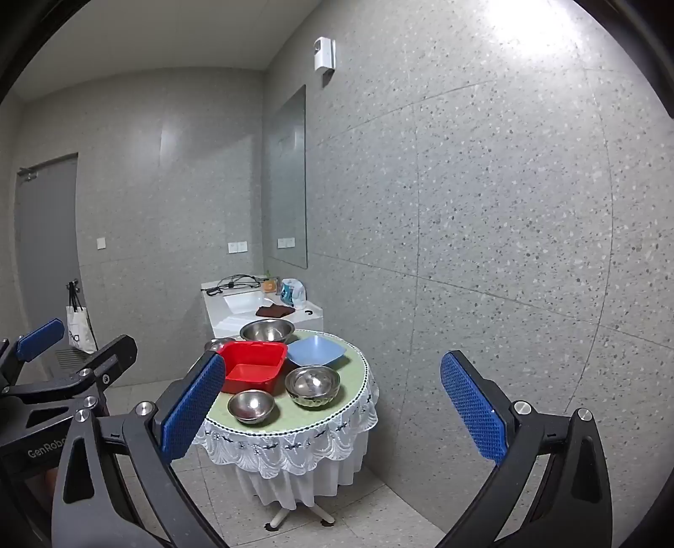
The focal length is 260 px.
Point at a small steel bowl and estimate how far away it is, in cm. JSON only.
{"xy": [312, 385], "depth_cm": 65.5}
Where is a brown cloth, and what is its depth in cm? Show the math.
Location: (274, 311)
Edge pixels: (257, 309), (293, 312)
Span in pixels = √((293 - 257)² + (312 - 309)²) = 36 px
True span ≈ 21.7 cm
Depth = focal length × true span / span in pixels = 260 × 21.7 / 36 = 156.7 cm
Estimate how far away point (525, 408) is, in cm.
6.4
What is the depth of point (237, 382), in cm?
62.3
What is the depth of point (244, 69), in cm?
179.0
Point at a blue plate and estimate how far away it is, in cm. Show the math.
Location: (314, 350)
Edge pixels: (287, 351), (345, 349)
Span in pixels = √((345 - 287)² + (351 - 349)²) = 58 px
True span ≈ 19.0 cm
Depth = focal length × true span / span in pixels = 260 × 19.0 / 58 = 85.2 cm
